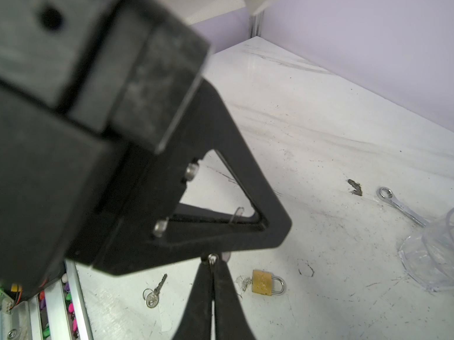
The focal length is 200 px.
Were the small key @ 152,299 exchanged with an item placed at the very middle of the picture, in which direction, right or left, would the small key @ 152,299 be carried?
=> right
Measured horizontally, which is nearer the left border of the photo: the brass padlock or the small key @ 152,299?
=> the small key
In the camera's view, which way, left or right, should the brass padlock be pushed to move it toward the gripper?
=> left
